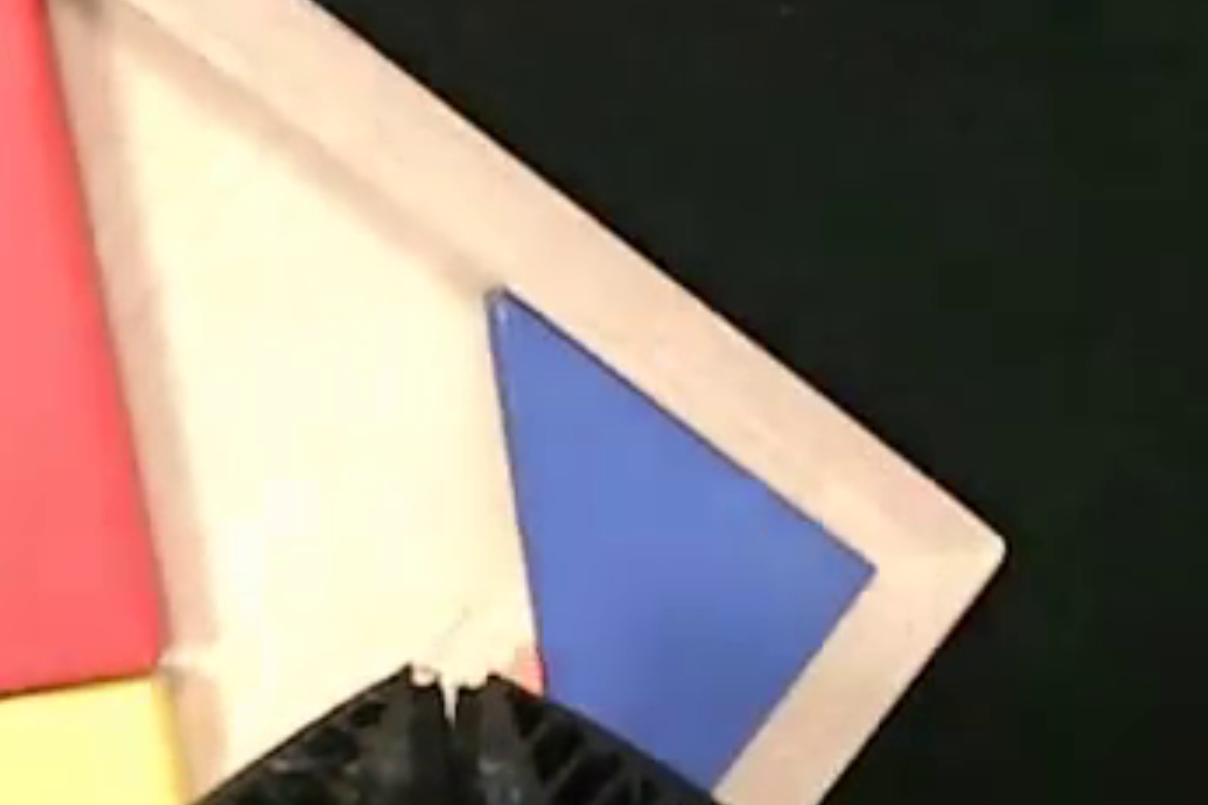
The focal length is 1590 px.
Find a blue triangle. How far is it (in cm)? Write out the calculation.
Pixel: (688, 589)
Edges: (537, 631), (688, 429)
Size in pixels = √((688 − 537)² + (631 − 429)²) = 252 px
Real size ≈ 2.6 cm
Depth = focal length × real size / size in pixels = 1590 × 2.6 / 252 = 16.4 cm
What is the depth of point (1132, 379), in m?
0.170
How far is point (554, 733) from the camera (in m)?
0.123
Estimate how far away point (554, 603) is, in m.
0.164
